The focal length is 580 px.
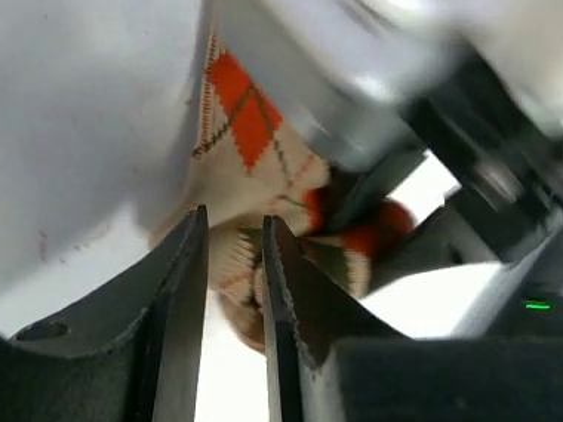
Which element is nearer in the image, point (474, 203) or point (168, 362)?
point (168, 362)

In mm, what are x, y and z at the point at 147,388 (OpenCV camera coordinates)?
(-16, 21, 69)

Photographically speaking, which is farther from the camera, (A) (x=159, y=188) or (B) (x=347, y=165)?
(A) (x=159, y=188)

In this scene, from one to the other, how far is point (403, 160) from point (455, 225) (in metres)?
0.055

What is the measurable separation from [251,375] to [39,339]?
0.591 ft

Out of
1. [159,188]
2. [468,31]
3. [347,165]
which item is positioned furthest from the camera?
[159,188]

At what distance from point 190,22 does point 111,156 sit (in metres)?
0.049

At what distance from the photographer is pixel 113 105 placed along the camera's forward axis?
167 millimetres

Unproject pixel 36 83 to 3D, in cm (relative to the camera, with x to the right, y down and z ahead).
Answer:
(-6.6, -3.4, 15.0)

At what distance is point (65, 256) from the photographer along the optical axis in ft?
0.556

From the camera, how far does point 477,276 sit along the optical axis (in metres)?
0.375

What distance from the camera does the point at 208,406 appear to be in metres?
0.229

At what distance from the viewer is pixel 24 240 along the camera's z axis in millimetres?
159

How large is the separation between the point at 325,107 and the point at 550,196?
0.214 feet

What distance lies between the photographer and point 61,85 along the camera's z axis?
6.09 inches

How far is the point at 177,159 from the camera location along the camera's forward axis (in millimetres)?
189

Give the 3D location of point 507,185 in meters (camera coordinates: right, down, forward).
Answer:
(0.048, -0.005, 0.124)

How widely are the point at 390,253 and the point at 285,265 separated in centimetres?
11.2

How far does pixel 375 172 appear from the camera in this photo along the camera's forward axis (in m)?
0.199

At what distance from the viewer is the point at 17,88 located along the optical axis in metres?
0.146

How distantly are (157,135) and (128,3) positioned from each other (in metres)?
0.041

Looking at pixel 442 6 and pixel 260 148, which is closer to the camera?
pixel 442 6

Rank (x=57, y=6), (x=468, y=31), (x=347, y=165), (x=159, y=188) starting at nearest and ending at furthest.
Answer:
(x=468, y=31), (x=347, y=165), (x=57, y=6), (x=159, y=188)
